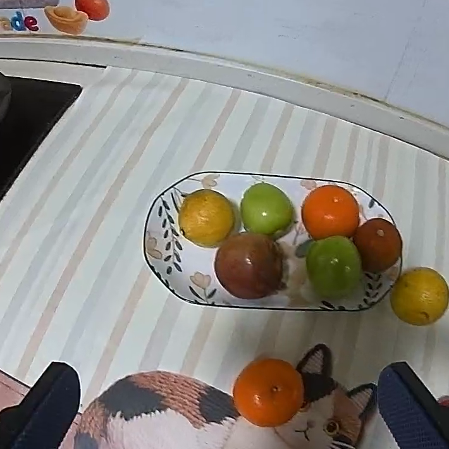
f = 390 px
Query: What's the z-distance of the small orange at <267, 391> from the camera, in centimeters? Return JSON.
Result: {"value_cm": 31.4}
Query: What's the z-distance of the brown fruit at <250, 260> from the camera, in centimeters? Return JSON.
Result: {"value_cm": 34.6}
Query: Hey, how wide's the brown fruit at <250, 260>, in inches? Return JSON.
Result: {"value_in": 2.5}
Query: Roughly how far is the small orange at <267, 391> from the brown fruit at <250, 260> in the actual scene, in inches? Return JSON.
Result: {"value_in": 4.6}
